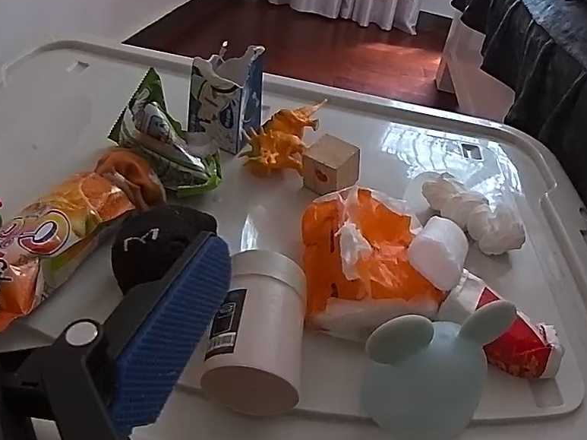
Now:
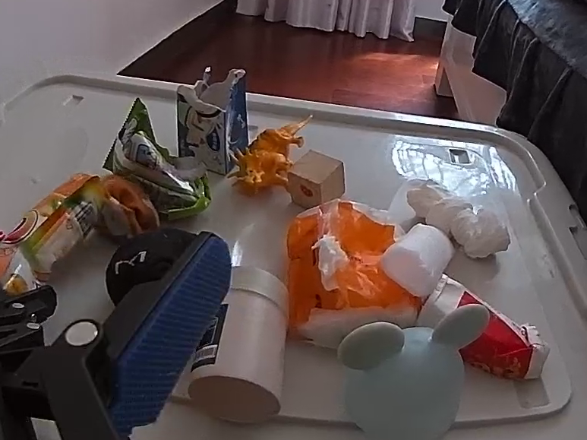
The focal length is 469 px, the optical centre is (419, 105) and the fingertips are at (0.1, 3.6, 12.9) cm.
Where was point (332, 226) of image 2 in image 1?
[352, 213]
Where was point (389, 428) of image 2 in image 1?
[407, 425]
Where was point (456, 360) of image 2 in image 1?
[480, 357]
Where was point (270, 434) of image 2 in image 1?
[284, 428]
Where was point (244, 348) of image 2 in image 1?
[263, 336]
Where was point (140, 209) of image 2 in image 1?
[146, 185]
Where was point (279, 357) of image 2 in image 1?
[298, 347]
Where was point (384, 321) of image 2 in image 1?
[414, 313]
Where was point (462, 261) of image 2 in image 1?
[476, 256]
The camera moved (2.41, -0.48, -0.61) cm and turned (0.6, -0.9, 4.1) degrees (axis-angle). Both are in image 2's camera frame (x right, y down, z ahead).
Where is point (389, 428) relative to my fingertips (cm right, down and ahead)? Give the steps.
In image 1: (407, 425)
Lens distortion: too large to triangulate
Depth ~ 19.8 cm
Right of the camera ~ -1.6 cm
Down from the camera ~ 16.5 cm
Offset = (right, down, depth) - fingertips = (-1.6, 16.5, 19.8) - (0.1, 3.6, 12.9) = (-1.7, 12.9, 6.9) cm
Between the fingers? no
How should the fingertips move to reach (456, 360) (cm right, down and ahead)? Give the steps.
In image 1: (480, 357)
Lens distortion: too large to triangulate
Depth ~ 20.7 cm
Right of the camera ~ 1.8 cm
Down from the camera ~ 12.6 cm
Offset = (right, down, depth) - fingertips = (1.8, 12.6, 20.7) - (0.1, 3.6, 12.9) = (1.7, 9.0, 7.8) cm
Between the fingers? no
